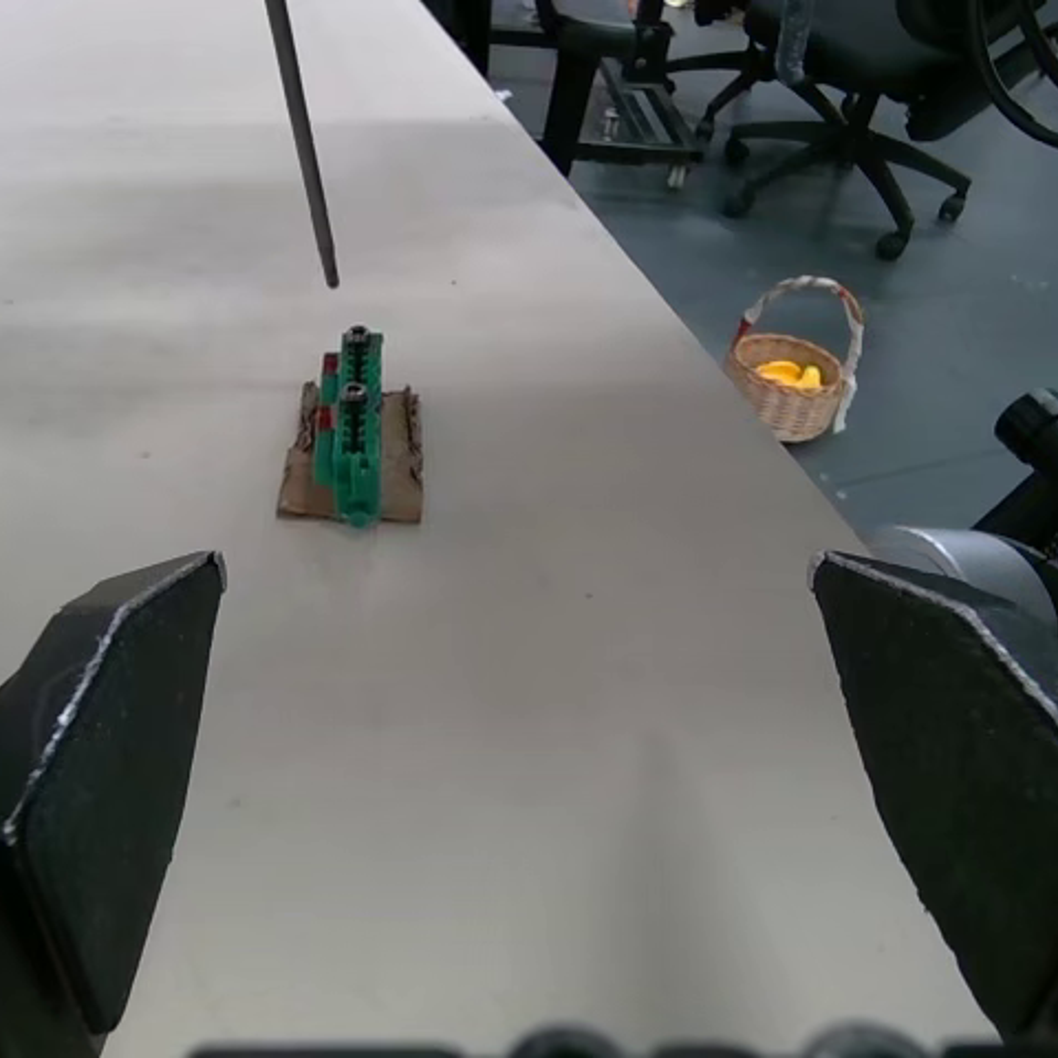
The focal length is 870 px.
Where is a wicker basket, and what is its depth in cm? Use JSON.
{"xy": [796, 413], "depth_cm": 130.4}
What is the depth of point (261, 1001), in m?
0.102
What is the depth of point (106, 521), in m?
0.160
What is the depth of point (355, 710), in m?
0.132
